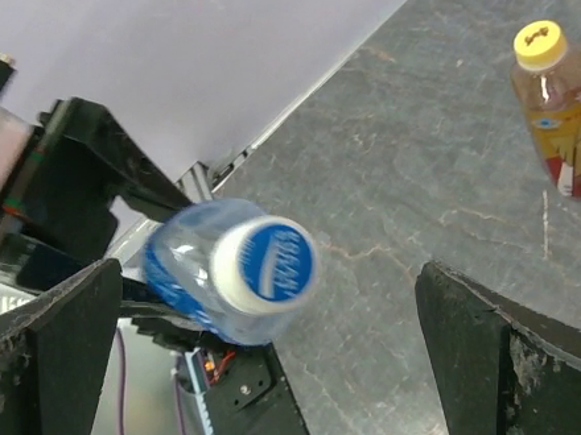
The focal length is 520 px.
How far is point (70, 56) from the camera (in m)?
0.672
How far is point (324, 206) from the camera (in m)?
0.651
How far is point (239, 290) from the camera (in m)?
0.165
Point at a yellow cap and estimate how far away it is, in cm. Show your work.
Pixel: (539, 42)
Opposite edges: (528, 24), (550, 66)
Apparent size = sqrt((550 - 528)**2 + (66 - 24)**2) = 47 px
Actual size ~ 3.3 cm
Depth = focal length * actual size / apparent size = 520 * 3.3 / 47 = 36.5 cm
